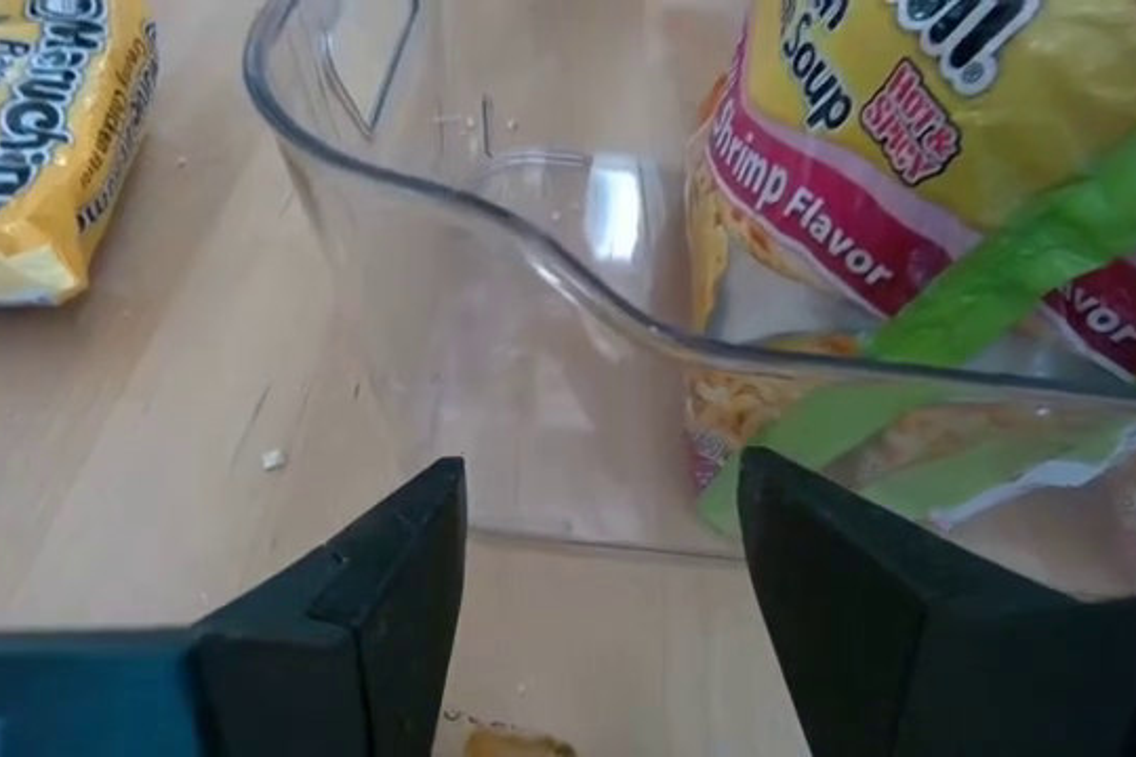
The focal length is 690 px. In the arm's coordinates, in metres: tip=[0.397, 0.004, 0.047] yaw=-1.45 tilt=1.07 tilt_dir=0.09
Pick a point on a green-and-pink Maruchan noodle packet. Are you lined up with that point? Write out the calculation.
Green-and-pink Maruchan noodle packet: pixel (1097, 219)
Going straight down, the gripper lands at: (561, 614)
Error right in the picture ≈ 0.066 m
Error up in the picture ≈ 0.022 m
Picture right, in the arm's axes = (cos(yaw), sin(yaw)) = (cos(-1.45), sin(-1.45)) = (0.121, -0.993)
Picture up, in the arm's axes = (-sin(yaw), cos(yaw)) = (0.993, 0.121)
Move = error right · picture right + error up · picture up = 0.066 · (0.121, -0.993) + 0.022 · (0.993, 0.121) = (0.030, -0.063) m
Target = tip + move = (0.397, 0.004) + (0.030, -0.063) = (0.427, -0.059) m
Distance to move = √(0.030² + (-0.063)²) = 0.070 m
Lined up (within 0.02 m)? 0.070 ≥ 0.02, so no
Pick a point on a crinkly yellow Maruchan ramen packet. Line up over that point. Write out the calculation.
Crinkly yellow Maruchan ramen packet: pixel (7, 83)
Going straight down, the gripper lands at: (561, 614)
Error right in the picture ≈ -0.156 m
Error up in the picture ≈ 0.127 m
Picture right, in the arm's axes = (cos(yaw), sin(yaw)) = (cos(-1.45), sin(-1.45)) = (0.121, -0.993)
Picture up, in the arm's axes = (-sin(yaw), cos(yaw)) = (0.993, 0.121)
Move = error right · picture right + error up · picture up = -0.156 · (0.121, -0.993) + 0.127 · (0.993, 0.121) = (0.107, 0.170) m
Target = tip + move = (0.397, 0.004) + (0.107, 0.170) = (0.504, 0.174) m
Distance to move = √(0.107² + 0.170²) = 0.201 m
Lined up before moving (within 0.02 m)? 0.201 ≥ 0.02, so no
